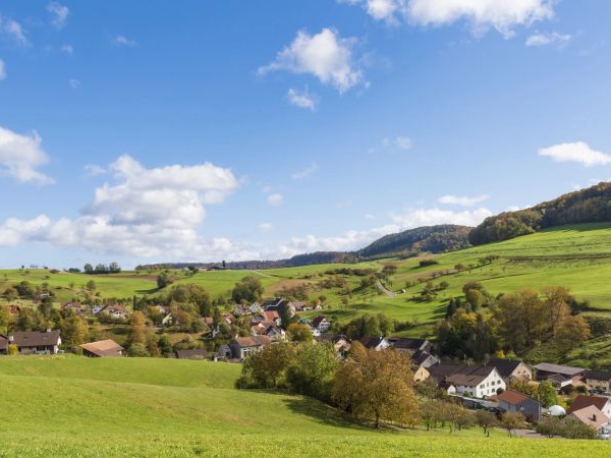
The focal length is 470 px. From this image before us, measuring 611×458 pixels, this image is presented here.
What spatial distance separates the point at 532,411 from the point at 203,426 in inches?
2373

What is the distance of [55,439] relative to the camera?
22.4 metres

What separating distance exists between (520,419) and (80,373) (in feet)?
198

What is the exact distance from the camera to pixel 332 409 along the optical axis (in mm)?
48515

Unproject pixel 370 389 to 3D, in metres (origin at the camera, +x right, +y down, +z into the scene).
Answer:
(5.88, 14.98, 44.40)

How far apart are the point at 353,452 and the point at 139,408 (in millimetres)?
22057

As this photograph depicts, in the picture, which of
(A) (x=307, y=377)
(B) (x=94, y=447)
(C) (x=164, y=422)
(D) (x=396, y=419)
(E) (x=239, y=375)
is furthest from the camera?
(E) (x=239, y=375)

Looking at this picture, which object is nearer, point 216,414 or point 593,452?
point 593,452

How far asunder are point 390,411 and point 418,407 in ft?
20.1

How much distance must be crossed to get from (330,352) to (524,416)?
120 feet

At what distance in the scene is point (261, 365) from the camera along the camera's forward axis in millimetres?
58862

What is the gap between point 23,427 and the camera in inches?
1119

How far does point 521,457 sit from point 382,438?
9.58 metres

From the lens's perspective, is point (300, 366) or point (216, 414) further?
point (300, 366)

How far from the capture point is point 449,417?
5511 cm

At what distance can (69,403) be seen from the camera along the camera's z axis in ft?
115

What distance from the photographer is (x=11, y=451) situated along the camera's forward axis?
675 inches

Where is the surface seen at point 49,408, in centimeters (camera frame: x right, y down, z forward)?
(-1892, 1333, 3362)

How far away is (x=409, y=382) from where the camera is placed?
159 ft

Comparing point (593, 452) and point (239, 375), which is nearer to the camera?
point (593, 452)

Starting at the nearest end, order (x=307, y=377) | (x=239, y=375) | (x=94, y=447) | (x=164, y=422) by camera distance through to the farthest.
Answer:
(x=94, y=447) → (x=164, y=422) → (x=307, y=377) → (x=239, y=375)

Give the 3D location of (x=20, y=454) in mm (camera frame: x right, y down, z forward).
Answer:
(-10600, 8431, 16880)

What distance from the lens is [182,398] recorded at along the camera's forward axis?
4101cm
